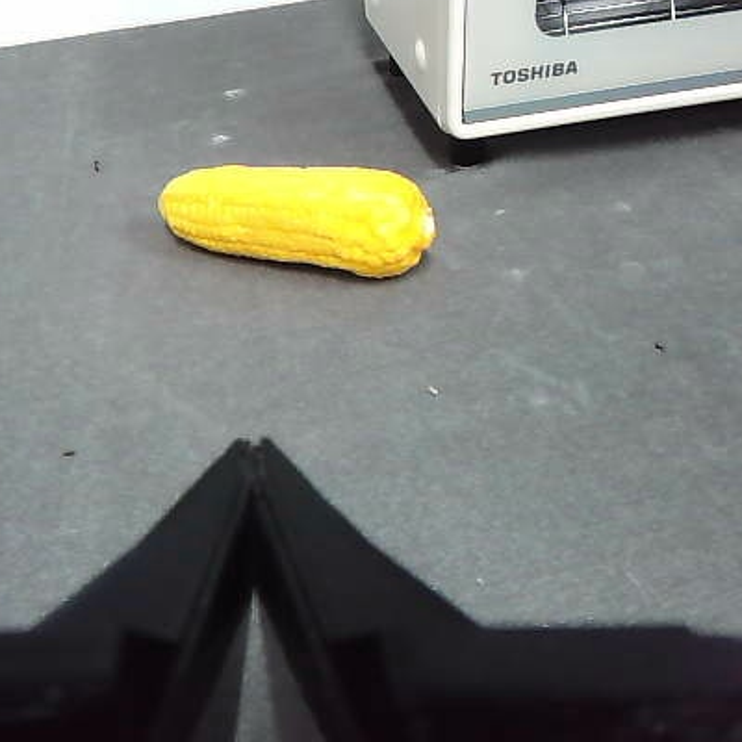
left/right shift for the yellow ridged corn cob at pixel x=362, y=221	Right by 4 cm.
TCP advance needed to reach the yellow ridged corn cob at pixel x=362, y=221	23 cm.
